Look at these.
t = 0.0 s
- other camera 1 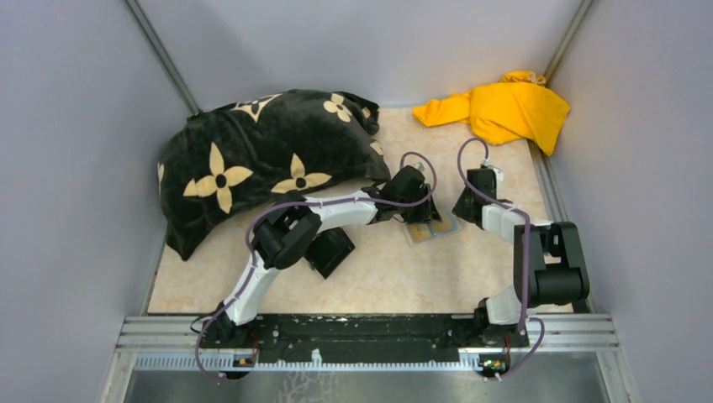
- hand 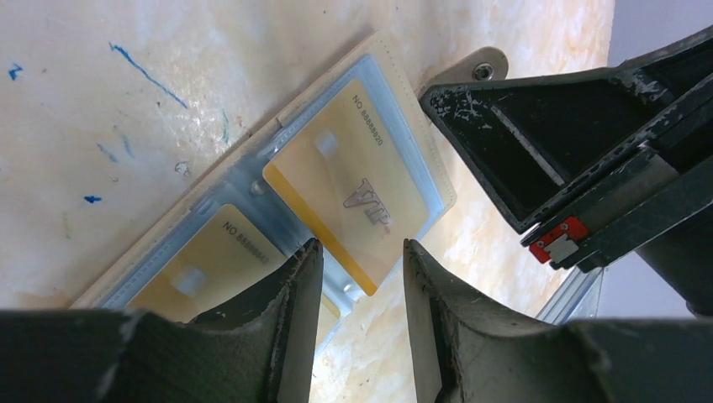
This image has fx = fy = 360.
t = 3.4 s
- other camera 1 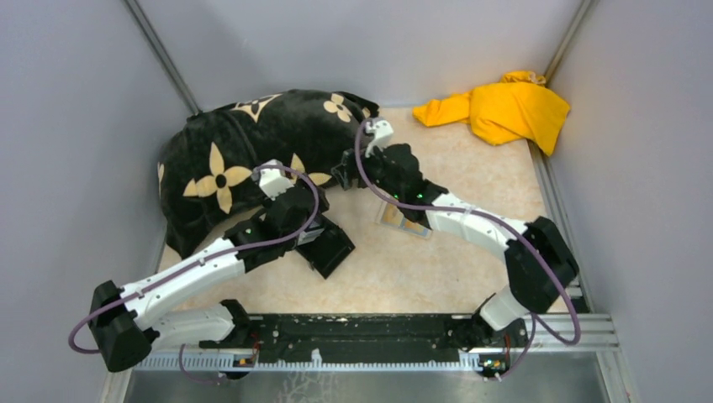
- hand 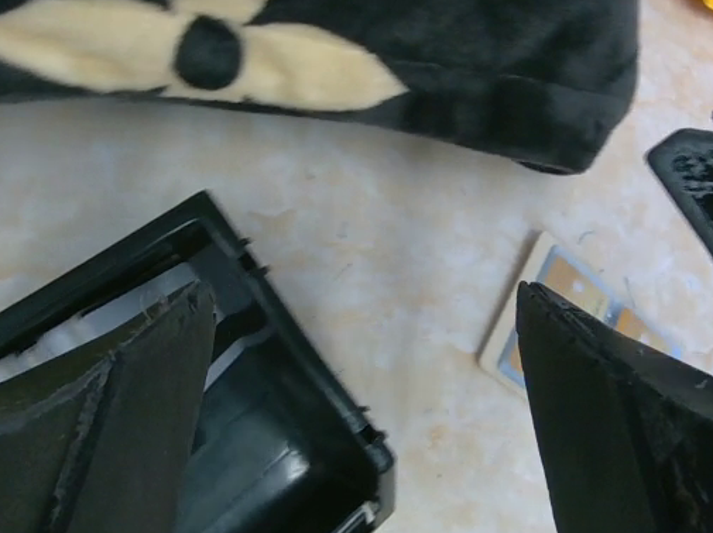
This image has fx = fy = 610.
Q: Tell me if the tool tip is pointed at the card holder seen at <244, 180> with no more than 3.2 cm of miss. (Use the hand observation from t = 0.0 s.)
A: No
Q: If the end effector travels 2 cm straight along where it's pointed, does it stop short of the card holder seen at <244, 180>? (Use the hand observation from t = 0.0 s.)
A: No
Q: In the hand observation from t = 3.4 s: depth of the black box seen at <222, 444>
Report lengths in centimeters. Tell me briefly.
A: 30.5 cm.
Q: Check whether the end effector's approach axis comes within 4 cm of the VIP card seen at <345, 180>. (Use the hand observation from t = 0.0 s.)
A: Yes
